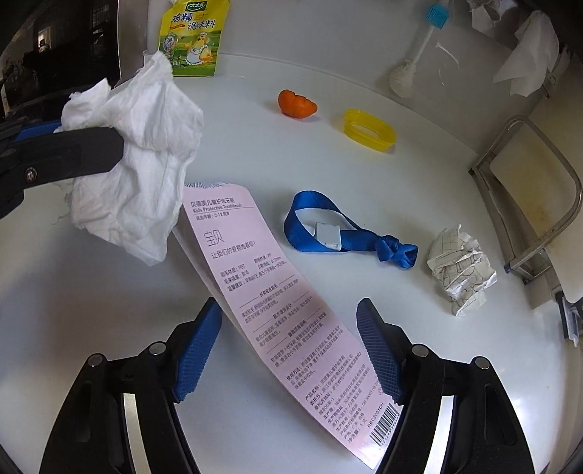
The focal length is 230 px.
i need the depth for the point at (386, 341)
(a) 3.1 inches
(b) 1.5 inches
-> a
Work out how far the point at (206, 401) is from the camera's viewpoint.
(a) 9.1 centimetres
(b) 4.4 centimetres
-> a
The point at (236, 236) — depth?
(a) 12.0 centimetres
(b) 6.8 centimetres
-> a
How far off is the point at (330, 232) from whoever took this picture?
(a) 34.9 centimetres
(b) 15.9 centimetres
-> b
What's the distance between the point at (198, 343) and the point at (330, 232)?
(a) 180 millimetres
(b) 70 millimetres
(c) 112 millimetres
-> c
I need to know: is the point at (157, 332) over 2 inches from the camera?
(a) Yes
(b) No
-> a
